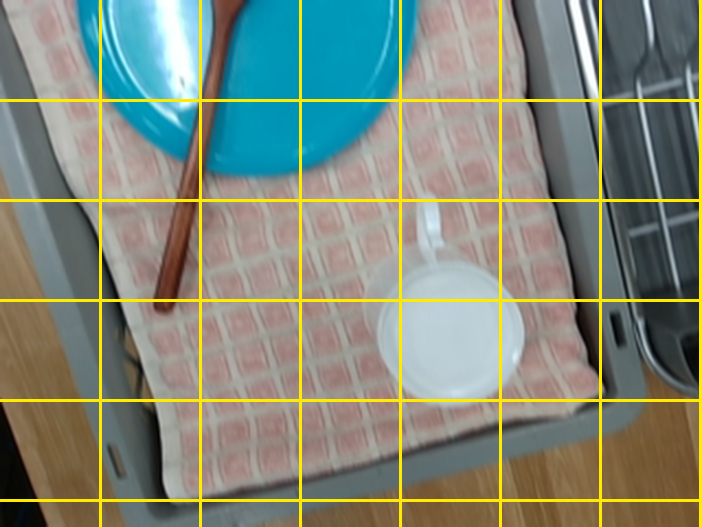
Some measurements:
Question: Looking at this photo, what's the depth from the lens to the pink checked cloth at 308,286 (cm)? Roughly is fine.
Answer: about 38 cm

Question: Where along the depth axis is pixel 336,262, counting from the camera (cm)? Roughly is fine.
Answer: about 37 cm

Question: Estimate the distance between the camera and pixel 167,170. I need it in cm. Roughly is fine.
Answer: about 38 cm

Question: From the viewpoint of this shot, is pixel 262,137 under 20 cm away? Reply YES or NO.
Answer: NO

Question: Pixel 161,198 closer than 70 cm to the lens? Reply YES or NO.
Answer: YES

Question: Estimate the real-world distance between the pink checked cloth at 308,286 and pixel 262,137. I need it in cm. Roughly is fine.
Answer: about 9 cm

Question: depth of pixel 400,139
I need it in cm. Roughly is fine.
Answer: about 37 cm

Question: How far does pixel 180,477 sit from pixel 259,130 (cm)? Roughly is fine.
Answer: about 20 cm

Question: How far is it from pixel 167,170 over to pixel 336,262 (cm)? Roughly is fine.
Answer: about 11 cm

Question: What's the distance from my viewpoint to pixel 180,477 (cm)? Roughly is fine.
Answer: about 38 cm

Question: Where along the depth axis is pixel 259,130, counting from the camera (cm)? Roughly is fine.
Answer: about 37 cm

